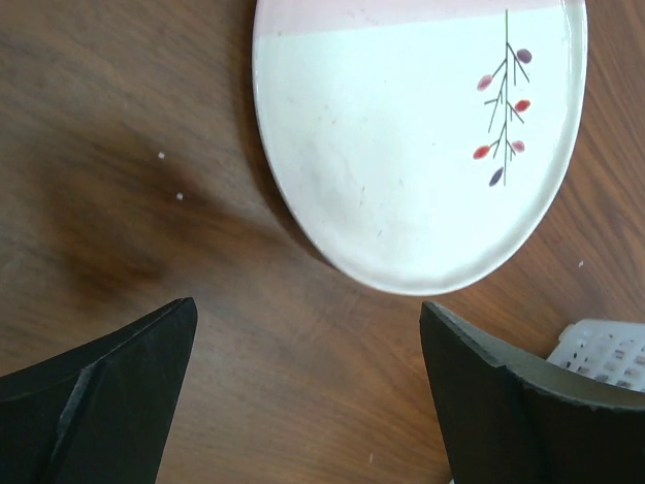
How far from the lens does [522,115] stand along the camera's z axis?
229mm

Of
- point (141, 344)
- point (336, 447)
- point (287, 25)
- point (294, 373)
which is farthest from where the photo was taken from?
point (336, 447)

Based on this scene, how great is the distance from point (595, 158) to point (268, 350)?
0.877 ft

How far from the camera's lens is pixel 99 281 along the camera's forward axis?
0.507ft

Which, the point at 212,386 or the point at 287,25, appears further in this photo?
the point at 212,386

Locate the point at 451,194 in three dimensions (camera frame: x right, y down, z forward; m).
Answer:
(0.070, -0.026, 0.217)

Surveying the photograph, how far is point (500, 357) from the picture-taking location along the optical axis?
90 mm

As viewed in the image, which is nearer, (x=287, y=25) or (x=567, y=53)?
(x=287, y=25)

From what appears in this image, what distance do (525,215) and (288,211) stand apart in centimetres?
15.5

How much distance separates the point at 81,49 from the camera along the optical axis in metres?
0.136

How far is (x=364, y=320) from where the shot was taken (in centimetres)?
21.9

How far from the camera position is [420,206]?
208 mm

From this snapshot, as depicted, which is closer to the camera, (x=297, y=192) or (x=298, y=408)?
(x=297, y=192)

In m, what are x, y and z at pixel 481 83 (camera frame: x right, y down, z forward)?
(0.084, -0.084, 0.210)

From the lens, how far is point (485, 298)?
0.860ft

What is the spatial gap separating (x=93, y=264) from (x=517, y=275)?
0.826 ft

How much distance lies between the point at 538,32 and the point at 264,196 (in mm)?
180

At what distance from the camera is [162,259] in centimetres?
16.3

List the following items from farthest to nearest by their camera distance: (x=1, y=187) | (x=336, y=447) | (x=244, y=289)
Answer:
(x=336, y=447), (x=244, y=289), (x=1, y=187)

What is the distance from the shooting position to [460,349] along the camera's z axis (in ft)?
0.335

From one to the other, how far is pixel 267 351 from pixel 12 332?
0.101 meters

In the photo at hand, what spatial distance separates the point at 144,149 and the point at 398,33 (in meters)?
0.121

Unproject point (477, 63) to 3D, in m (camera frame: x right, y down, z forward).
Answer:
(0.080, -0.092, 0.206)
